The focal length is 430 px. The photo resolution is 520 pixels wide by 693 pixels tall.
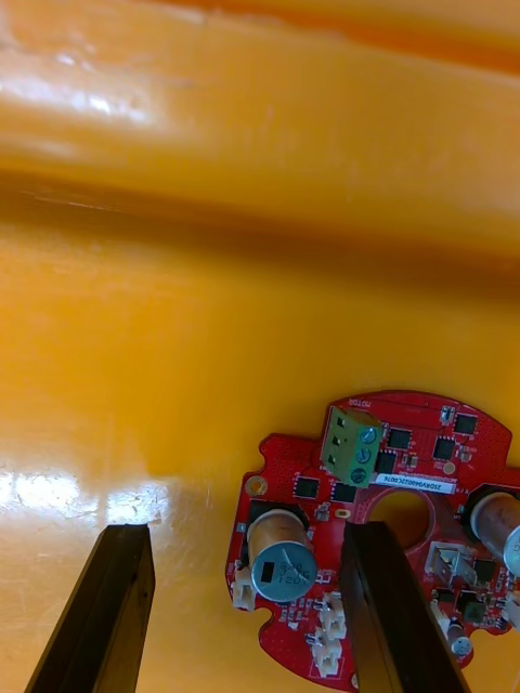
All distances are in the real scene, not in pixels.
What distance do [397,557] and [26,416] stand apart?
0.319 ft

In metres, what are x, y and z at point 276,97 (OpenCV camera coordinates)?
(0.006, -0.054, 0.096)

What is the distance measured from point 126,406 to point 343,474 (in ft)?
0.194

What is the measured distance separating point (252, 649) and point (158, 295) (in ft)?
0.394

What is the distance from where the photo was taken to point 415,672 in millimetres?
65

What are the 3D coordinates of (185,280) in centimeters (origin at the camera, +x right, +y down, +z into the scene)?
(-1.6, -1.4, 10.6)

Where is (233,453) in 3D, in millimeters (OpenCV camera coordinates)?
(-5, 33, 119)

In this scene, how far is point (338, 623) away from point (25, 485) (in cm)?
9.4

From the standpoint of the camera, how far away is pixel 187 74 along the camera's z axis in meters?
0.093

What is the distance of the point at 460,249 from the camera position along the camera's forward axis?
4.21 inches

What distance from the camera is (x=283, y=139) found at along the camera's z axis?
0.098 metres

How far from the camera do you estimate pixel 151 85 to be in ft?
0.307

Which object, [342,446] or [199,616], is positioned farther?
[199,616]

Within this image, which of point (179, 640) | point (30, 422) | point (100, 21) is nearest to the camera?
point (100, 21)

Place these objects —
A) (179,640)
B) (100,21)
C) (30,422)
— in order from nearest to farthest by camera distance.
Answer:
(100,21)
(30,422)
(179,640)

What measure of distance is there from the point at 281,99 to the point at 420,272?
0.054 metres

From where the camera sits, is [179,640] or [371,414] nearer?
[371,414]

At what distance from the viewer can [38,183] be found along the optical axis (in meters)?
0.098

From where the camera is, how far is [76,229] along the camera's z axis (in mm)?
101

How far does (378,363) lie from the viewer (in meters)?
0.114

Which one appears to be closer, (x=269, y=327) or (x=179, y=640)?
(x=269, y=327)

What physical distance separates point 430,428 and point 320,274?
0.053 m

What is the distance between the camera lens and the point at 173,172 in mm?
99
